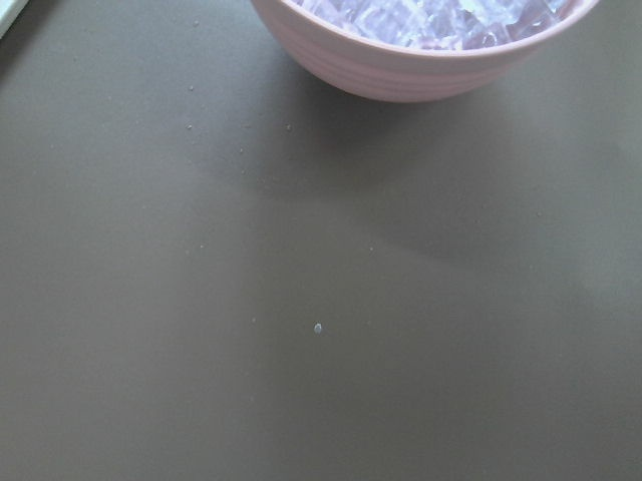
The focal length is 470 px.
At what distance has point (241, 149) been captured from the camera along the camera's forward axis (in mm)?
275

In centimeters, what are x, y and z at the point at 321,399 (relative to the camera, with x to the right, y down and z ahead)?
(0.0, 8.6, 25.8)

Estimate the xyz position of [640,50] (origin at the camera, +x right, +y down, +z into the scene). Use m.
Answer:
(0.225, -0.136, 0.326)

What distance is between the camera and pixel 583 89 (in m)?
0.316

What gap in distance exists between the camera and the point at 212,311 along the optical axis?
258mm

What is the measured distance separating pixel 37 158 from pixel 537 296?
0.987ft

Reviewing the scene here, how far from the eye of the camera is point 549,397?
0.275 metres

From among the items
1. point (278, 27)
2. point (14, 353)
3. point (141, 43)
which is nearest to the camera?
point (278, 27)

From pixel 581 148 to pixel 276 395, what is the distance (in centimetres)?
25.0

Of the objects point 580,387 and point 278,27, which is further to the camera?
point 580,387

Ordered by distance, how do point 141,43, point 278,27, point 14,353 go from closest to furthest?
point 278,27, point 14,353, point 141,43

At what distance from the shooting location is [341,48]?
183 millimetres

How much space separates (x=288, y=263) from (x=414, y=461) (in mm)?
131

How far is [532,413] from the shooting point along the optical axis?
27.2 cm

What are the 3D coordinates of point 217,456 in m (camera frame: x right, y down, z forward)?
(-0.055, 0.113, 0.246)

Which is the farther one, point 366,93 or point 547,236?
point 547,236

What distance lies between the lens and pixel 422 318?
0.272 metres

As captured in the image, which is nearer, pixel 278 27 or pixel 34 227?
pixel 278 27

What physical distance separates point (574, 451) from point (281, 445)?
17.2 centimetres

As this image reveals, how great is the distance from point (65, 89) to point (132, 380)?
16.8 centimetres

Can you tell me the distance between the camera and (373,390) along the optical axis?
26.2cm

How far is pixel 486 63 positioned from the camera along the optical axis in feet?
0.601

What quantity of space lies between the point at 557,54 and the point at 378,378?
0.810 ft
